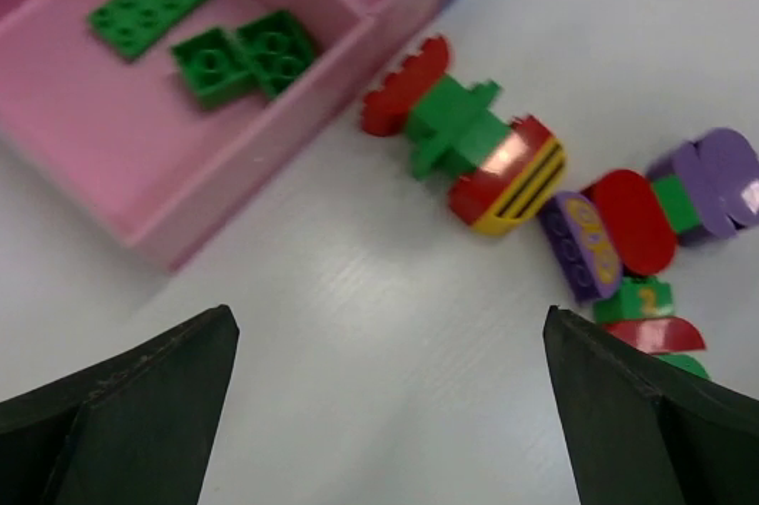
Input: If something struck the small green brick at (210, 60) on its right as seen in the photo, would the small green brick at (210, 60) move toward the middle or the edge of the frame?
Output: The edge
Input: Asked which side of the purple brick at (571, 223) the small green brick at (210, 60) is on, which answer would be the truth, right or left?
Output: Left
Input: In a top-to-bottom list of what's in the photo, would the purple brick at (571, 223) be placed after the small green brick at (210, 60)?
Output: Yes
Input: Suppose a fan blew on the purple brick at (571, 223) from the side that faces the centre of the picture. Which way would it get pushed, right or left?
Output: Right
